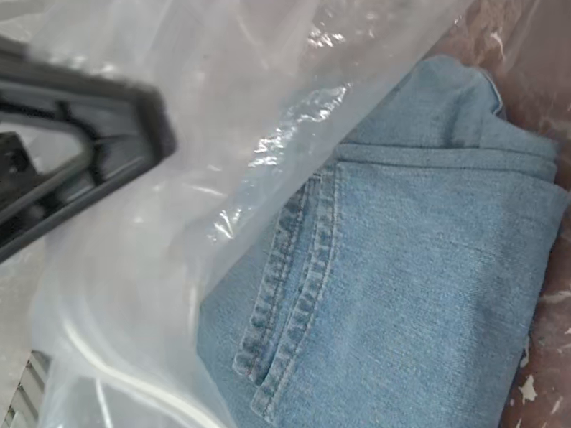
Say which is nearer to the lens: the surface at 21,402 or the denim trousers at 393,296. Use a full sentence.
Comparing how far the surface at 21,402 and the denim trousers at 393,296 are from the camera, the nearer is the denim trousers at 393,296.
